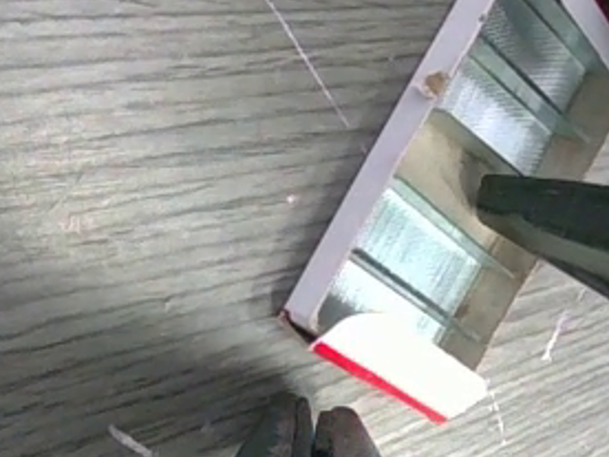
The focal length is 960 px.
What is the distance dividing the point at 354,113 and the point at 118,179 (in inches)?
1.54

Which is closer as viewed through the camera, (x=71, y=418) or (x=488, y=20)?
(x=71, y=418)

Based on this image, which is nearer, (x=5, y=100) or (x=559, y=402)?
(x=5, y=100)

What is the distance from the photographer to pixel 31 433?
0.399 feet

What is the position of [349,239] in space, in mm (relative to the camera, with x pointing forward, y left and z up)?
(142, -7, -2)

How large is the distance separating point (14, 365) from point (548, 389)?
0.388ft

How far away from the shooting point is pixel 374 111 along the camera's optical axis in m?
0.145

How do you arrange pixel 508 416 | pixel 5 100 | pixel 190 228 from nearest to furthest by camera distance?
pixel 5 100, pixel 190 228, pixel 508 416

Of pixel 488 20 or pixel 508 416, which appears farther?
pixel 508 416

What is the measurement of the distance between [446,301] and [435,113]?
1.22 inches

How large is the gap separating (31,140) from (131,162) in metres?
0.014

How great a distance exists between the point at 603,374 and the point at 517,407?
30 millimetres

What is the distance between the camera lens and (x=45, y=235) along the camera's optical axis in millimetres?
116

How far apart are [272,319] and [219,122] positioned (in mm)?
32

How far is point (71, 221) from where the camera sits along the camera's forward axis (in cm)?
11.8

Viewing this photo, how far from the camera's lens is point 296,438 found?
122 mm

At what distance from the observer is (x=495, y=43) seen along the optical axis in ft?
0.489

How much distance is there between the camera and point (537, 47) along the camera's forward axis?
155mm

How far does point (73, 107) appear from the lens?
0.375 feet

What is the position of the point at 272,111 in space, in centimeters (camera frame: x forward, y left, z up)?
(13.3, 0.4, 1.6)

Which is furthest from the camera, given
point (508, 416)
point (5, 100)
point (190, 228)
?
point (508, 416)

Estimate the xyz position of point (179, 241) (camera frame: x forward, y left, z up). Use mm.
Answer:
(128, 17, -2)

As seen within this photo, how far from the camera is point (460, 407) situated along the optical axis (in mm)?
160
